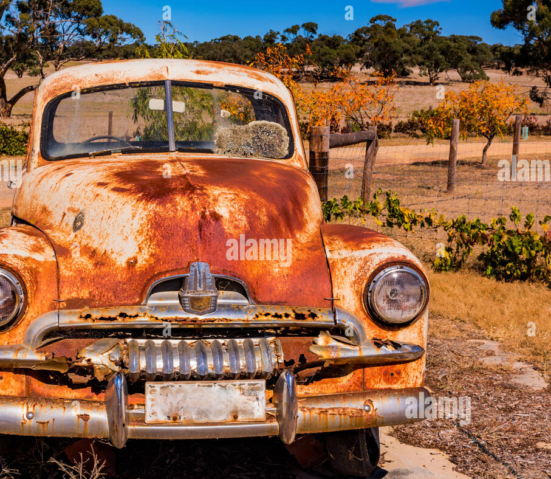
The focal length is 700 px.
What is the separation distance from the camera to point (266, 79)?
4.75m

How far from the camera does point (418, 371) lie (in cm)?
312

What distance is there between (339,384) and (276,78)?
255 centimetres

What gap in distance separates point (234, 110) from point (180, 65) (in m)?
0.45

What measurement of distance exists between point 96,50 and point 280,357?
38.7m

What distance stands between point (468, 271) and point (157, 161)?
15.5 feet

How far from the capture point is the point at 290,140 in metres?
4.50

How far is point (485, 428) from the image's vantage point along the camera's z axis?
412 centimetres

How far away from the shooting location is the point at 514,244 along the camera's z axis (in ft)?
23.0

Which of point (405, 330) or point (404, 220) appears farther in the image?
point (404, 220)

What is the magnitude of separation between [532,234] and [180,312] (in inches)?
201

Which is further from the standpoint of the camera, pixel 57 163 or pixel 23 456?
pixel 57 163

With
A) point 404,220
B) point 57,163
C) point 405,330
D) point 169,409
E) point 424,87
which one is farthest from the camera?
point 424,87

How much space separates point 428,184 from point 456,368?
1200 cm

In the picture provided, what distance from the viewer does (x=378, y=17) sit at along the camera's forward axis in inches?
2424

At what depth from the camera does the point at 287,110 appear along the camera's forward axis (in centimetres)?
464

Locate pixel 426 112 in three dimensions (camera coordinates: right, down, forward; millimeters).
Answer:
(6634, -5564, 31591)

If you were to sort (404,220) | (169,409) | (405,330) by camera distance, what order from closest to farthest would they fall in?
(169,409) < (405,330) < (404,220)

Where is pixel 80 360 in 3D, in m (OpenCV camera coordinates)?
(-0.74, 0.46, 2.64)

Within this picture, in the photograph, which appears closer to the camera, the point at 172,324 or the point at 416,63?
the point at 172,324

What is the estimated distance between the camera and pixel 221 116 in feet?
14.8

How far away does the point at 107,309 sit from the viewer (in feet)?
8.99

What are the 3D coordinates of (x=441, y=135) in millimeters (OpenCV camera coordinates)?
(5270, -3268, 22679)
